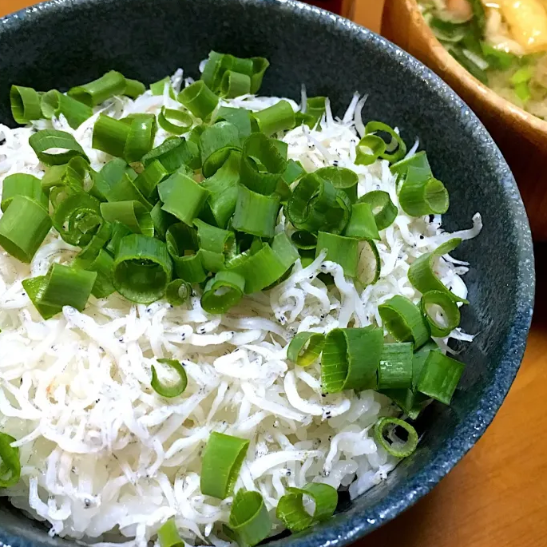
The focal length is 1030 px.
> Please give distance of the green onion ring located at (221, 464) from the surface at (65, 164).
8.0 cm.
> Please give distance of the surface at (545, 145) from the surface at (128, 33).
10.7 cm.
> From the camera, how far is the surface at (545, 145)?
24.1 cm.
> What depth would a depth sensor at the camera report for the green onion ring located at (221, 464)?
19.7 cm.
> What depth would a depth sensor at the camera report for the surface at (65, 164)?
23.4 cm.
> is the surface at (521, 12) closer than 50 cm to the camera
Yes.
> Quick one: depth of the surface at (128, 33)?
26.0 cm.
